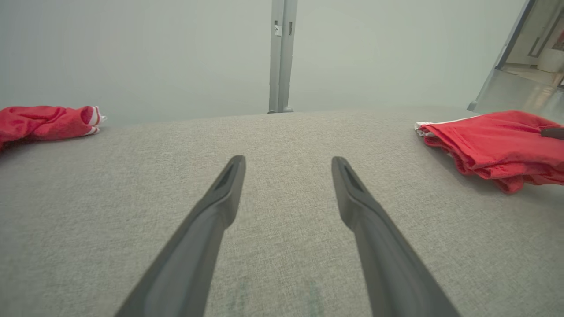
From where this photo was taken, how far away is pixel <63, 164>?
23.2 cm

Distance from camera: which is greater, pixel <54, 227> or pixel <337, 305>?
pixel <54, 227>

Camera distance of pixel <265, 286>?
14.6 cm

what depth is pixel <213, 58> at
58.2 cm

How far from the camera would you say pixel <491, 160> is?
22.7 cm

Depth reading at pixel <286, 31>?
61.3 cm

